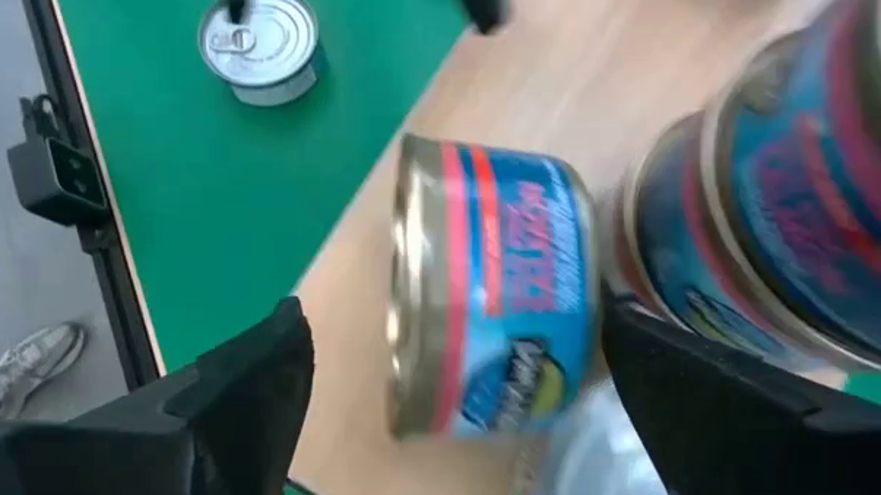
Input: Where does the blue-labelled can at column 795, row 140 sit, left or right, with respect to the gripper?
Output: right
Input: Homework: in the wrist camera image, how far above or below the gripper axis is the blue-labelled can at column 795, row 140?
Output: Moving 43 mm up aligns it.
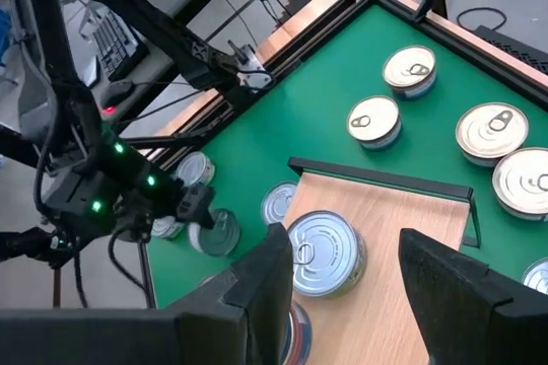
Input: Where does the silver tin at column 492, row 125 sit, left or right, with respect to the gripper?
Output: right
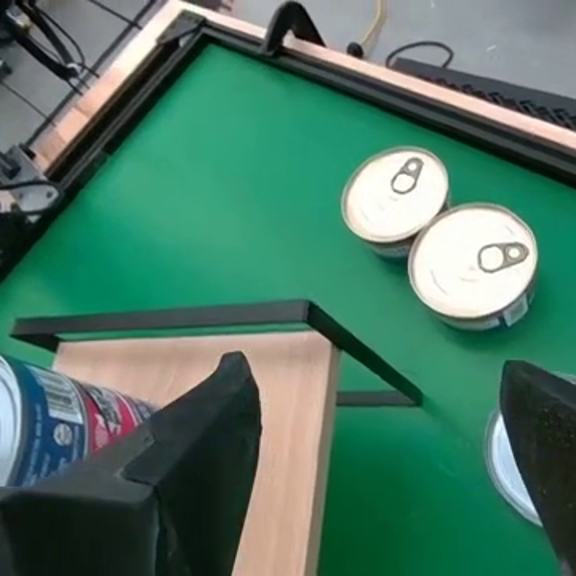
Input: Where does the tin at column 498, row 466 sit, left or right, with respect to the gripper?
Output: right
